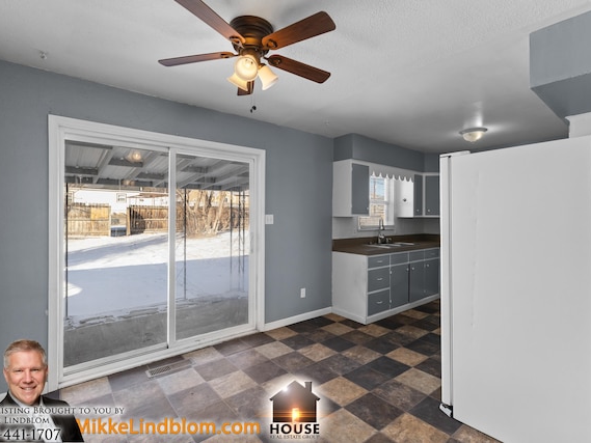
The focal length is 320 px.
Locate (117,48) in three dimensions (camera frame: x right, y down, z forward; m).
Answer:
(-1.21, -1.18, 2.21)

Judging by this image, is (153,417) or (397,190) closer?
(153,417)

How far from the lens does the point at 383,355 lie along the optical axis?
319 centimetres

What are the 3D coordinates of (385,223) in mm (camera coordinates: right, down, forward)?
(1607, 38, 5612)

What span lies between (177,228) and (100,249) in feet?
2.28

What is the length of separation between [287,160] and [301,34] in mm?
2478

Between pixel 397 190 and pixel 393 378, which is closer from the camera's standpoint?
pixel 393 378

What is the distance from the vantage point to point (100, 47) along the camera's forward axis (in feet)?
7.22

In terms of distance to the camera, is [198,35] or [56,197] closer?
[198,35]

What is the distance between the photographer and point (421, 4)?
170cm

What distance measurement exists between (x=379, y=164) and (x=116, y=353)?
406 centimetres

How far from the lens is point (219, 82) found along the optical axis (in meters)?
2.75

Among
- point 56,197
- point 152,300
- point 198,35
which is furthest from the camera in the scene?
point 152,300

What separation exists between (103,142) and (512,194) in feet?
10.6

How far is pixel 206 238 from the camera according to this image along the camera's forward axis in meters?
3.58

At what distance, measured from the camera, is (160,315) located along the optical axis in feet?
11.1

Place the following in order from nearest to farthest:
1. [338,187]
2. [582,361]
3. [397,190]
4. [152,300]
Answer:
[582,361], [152,300], [338,187], [397,190]

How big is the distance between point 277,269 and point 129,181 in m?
1.91

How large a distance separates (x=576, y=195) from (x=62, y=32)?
3.17 m

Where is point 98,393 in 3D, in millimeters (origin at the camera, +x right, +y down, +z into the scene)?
(-1554, 1361, 2565)

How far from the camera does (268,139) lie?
12.8ft

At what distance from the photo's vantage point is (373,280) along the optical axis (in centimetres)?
421

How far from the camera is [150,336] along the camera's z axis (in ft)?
10.9
